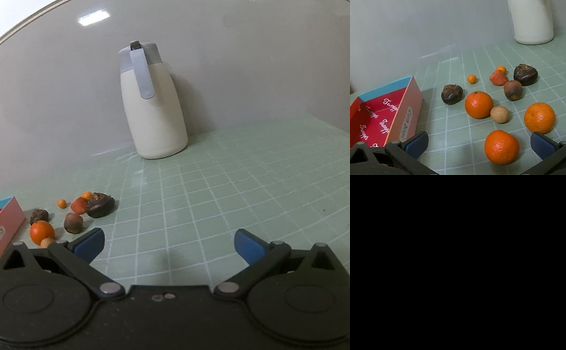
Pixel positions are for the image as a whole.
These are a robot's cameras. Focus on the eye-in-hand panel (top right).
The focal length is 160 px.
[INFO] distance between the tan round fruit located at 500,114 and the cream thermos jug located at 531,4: 31.6 centimeters
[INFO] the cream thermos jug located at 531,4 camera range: 33.6 centimeters
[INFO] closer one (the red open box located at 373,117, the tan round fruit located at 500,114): the tan round fruit
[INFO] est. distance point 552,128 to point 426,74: 35.4 centimeters
